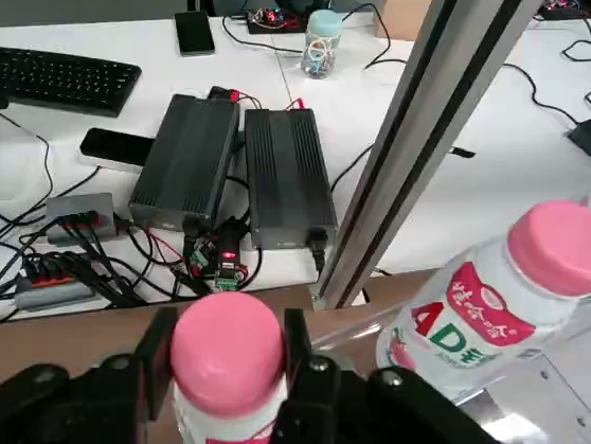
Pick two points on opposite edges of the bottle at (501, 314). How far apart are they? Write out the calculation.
True size ~ 6.4 cm
Edges: (462, 253), (529, 357)
Size in the image = sqrt((529 - 462)**2 + (357 - 253)**2) = 124 px
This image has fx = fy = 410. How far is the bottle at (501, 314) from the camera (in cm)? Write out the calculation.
Depth = focal length * true size / size in the image = 410 * 6.4 / 124 = 21.2 cm
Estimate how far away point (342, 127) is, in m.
0.771
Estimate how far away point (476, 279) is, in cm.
20.7
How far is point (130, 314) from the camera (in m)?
0.539
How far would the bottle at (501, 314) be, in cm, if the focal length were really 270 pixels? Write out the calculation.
Depth = focal length * true size / size in the image = 270 * 6.4 / 124 = 13.9 cm
